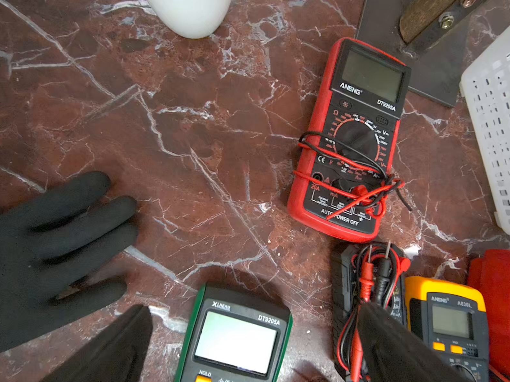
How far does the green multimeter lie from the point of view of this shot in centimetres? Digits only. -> 18.2
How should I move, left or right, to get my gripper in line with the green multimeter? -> left
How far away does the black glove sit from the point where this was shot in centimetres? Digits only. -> 16.3
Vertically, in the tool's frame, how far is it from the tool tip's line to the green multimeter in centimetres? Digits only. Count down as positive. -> +9.6
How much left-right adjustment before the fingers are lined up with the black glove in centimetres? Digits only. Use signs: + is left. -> +16.9
